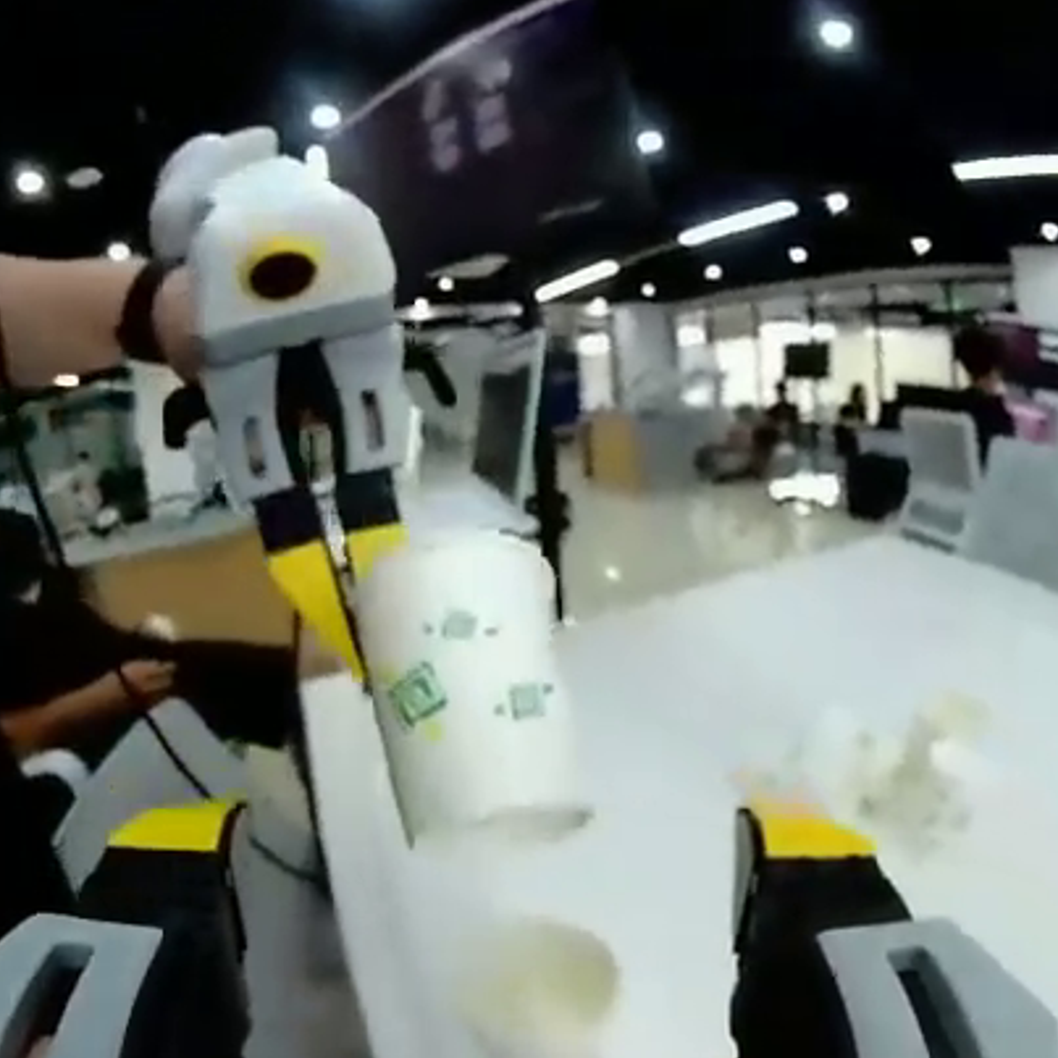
For the paper cup near (452, 607), the width is 5 cm.
